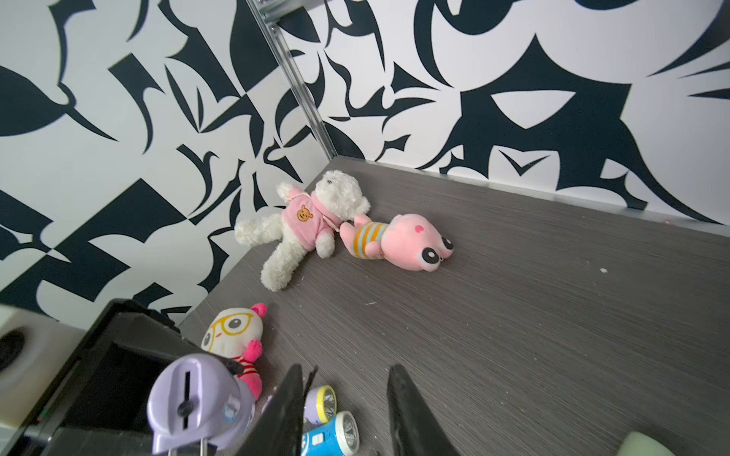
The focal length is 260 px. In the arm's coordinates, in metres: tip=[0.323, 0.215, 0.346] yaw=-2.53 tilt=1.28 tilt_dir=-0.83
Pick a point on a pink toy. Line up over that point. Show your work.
Pink toy: at (402, 240)
Where the gripper would land: below the picture
Offset right in the picture ≈ -0.008 m
Offset up in the picture ≈ 0.268 m
Picture right, in the arm's axes = (cos(yaw), sin(yaw)) = (cos(-2.53), sin(-2.53)) = (-0.819, -0.574)
Picture up, in the arm's axes = (-sin(yaw), cos(yaw)) = (0.574, -0.819)
Move = offset right × picture right + offset up × picture up = -0.008 × (-0.819, -0.574) + 0.268 × (0.574, -0.819) = (0.160, -0.215) m
Target = tip + move = (0.323, 0.215) + (0.160, -0.215) = (0.483, 0.000) m
Length of the move = √(0.160² + (-0.215)²) = 0.268 m
Already lined up (within 0.02 m)? 0.268 ≥ 0.02, so no
